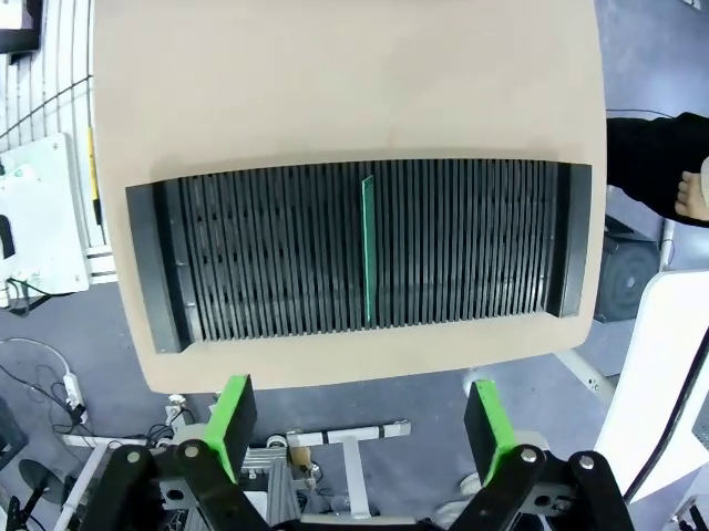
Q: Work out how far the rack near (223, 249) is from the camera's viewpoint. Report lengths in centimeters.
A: roughly 38.7cm
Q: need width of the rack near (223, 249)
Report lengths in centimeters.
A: roughly 17.9cm
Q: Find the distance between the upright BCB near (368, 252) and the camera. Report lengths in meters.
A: roughly 0.392m
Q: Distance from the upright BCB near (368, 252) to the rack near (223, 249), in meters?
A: roughly 0.147m
